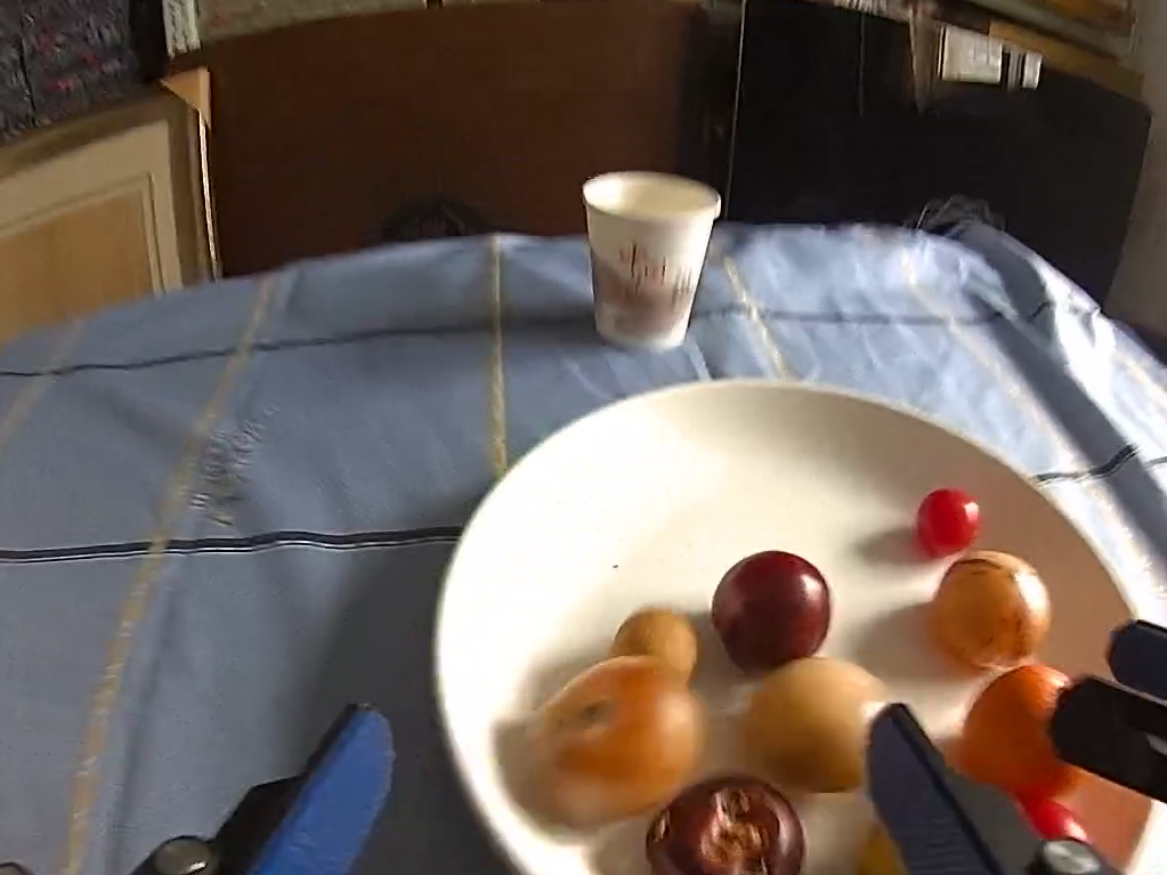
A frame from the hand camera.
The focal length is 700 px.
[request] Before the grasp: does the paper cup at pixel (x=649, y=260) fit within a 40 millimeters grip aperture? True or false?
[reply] False.
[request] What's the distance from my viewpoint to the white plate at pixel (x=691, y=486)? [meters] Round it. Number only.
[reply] 0.29
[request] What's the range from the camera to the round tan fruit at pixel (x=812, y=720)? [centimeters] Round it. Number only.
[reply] 19
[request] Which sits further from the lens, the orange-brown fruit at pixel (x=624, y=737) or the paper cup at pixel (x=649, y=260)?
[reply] paper cup
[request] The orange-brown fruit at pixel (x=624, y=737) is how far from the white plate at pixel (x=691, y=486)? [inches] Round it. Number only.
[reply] 5
